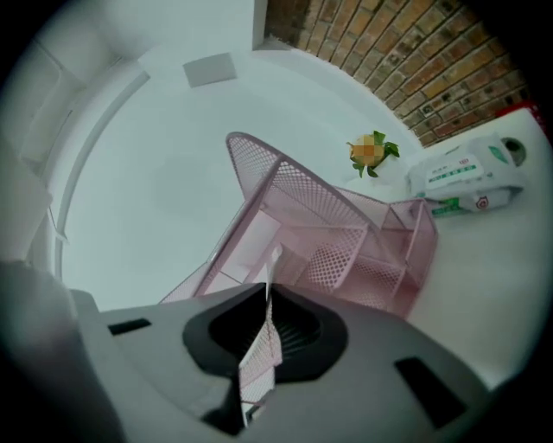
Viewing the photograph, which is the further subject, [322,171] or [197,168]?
[322,171]

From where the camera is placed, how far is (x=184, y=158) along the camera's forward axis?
39.9cm

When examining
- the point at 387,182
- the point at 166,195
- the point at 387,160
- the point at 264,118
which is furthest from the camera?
the point at 264,118

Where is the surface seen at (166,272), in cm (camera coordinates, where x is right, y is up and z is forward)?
(-39.1, -18.6, 38.4)

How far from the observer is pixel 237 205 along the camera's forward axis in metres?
0.423

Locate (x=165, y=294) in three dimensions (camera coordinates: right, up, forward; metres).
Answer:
(-0.414, -0.282, 0.379)

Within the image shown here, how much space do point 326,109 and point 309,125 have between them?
95 millimetres

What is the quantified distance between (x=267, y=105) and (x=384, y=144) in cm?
48.0

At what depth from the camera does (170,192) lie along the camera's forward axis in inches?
15.40

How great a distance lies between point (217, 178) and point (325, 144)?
0.445 metres

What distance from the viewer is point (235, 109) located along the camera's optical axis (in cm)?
42.7

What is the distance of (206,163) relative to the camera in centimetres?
41.1

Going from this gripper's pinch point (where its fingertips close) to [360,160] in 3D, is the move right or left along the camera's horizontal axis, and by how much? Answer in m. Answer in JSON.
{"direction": "right", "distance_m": 0.197}

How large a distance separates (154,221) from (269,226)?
0.422 m

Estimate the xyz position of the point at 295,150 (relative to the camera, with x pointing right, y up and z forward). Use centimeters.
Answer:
(8.8, 26.6, 45.5)

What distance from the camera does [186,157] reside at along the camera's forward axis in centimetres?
40.0

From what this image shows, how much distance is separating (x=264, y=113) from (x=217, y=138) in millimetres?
217

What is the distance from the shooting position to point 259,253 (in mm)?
386

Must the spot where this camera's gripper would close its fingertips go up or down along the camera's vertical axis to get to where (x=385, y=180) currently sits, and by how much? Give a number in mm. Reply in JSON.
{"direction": "up", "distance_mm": 149}

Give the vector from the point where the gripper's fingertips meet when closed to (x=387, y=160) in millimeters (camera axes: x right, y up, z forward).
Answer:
(252, 183, 104)

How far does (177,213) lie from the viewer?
39.4 cm

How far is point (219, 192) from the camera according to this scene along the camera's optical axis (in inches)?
16.36

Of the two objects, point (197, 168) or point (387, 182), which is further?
point (197, 168)

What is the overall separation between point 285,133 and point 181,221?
1.645 feet

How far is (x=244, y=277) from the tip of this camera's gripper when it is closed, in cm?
30.6

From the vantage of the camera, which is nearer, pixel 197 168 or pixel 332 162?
pixel 197 168

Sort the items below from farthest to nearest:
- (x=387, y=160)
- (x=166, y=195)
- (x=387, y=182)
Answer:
(x=166, y=195) → (x=387, y=182) → (x=387, y=160)
